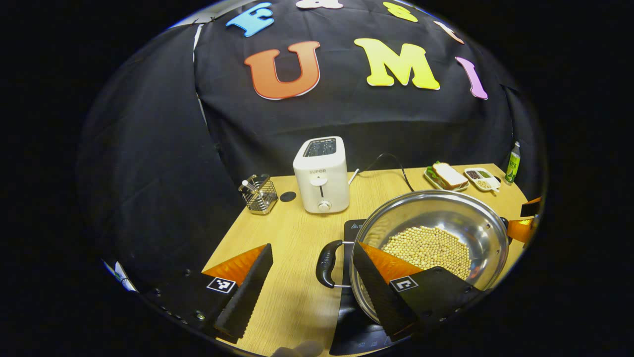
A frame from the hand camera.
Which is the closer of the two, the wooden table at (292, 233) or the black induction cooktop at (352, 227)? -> The black induction cooktop.
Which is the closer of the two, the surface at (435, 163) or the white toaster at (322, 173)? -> The white toaster at (322, 173).
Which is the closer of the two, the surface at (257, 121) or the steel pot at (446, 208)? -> The steel pot at (446, 208).
